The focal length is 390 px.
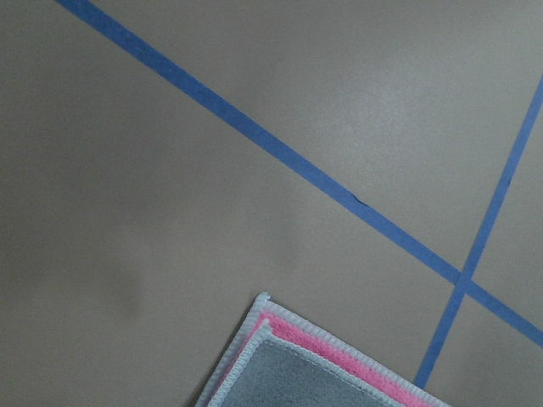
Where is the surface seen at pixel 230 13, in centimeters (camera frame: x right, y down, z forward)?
(-2.3, -10.8, 22.1)

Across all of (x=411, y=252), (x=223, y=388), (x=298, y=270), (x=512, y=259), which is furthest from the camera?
(x=512, y=259)

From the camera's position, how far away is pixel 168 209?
8.07 inches

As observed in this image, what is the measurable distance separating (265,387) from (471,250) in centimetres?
16.5

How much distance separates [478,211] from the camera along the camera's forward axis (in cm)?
27.4

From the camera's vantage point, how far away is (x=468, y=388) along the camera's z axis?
0.264 metres

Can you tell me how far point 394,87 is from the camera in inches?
10.08

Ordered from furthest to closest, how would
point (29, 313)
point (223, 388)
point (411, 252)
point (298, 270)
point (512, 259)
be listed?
point (512, 259) > point (411, 252) > point (298, 270) > point (223, 388) > point (29, 313)

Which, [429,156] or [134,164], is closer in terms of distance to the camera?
[134,164]

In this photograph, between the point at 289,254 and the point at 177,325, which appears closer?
the point at 177,325

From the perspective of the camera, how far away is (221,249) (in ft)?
0.700

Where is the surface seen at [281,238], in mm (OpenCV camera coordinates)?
(6, 19, 225)

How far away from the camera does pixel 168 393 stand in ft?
0.661

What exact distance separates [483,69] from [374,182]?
12.6 centimetres

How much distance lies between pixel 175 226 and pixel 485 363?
230mm

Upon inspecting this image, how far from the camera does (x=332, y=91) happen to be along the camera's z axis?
24.1 centimetres

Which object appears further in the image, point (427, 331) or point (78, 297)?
point (427, 331)

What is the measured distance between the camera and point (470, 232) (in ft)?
0.888

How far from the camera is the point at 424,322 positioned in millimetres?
254

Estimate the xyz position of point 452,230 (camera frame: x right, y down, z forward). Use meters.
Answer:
(0.122, 0.017, 0.266)

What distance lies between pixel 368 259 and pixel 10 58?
0.217 meters

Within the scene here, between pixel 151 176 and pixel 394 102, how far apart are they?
0.160 m

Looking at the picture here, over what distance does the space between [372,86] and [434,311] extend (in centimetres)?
15.2
